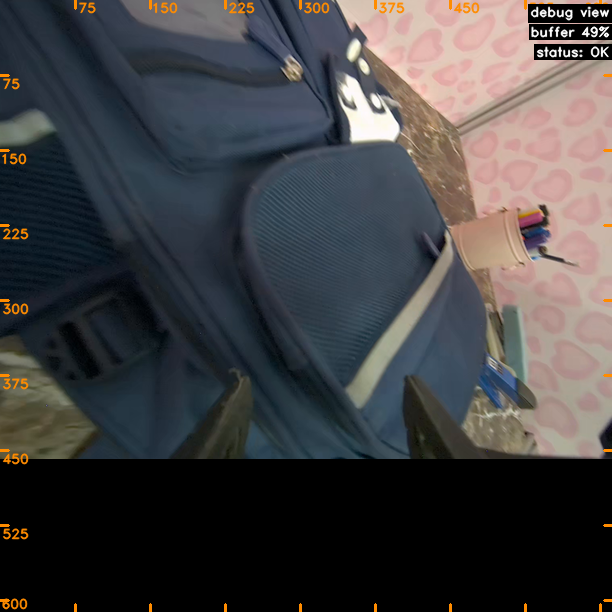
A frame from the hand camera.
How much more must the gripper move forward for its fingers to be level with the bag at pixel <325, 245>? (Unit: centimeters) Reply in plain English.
The along-axis distance from the fingertips to the bag at pixel <325, 245> works out to 6.2 cm.
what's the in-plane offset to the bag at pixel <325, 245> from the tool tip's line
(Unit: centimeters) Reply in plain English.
Pointing the fingers straight at the bag at pixel <325, 245> calls for a shift of 0.2 cm right and 2.1 cm up.
